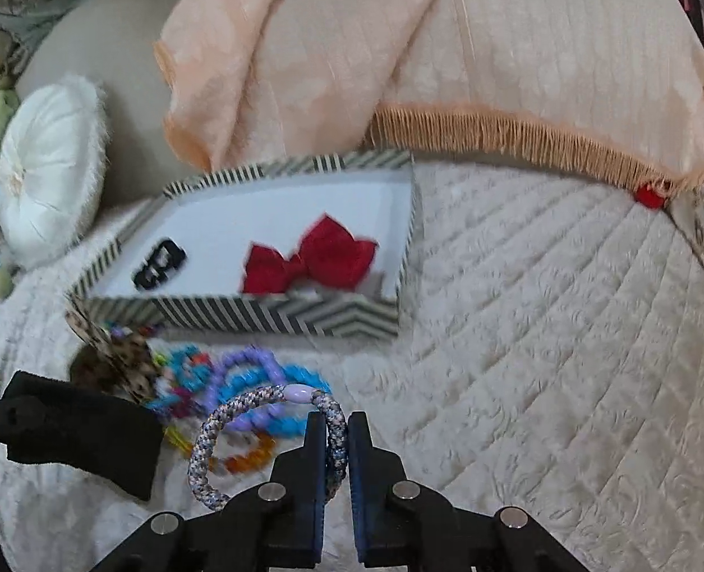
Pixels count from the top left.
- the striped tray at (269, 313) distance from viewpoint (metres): 0.217
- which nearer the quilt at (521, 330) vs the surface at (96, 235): quilt at (521, 330)
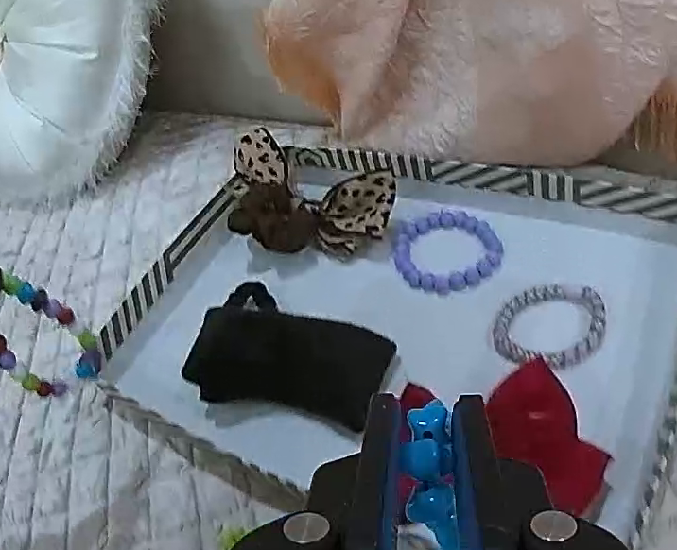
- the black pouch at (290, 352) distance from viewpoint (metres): 0.305
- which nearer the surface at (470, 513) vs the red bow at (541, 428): surface at (470, 513)
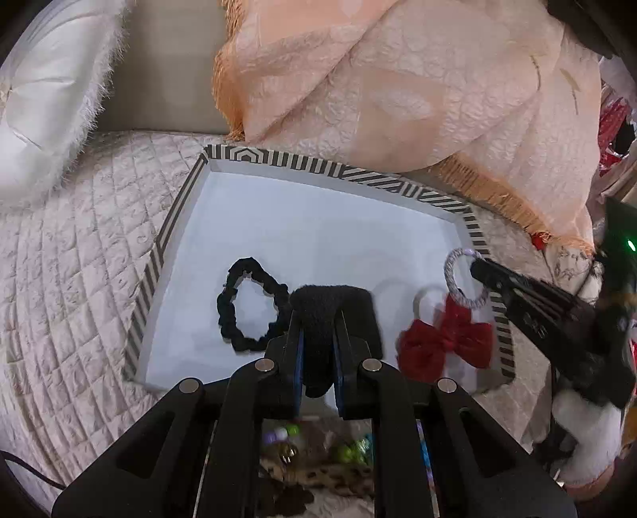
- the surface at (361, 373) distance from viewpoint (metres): 0.071
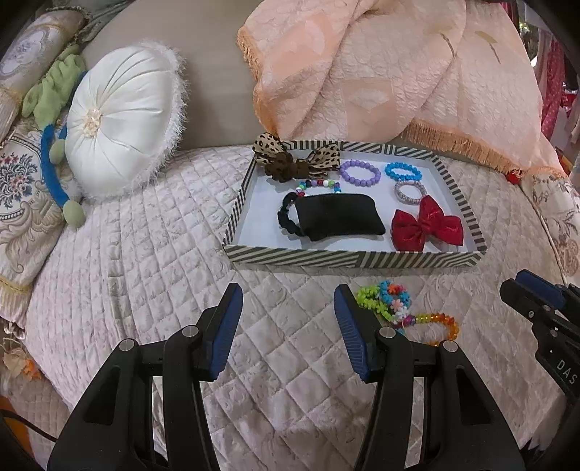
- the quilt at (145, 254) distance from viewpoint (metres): 0.286
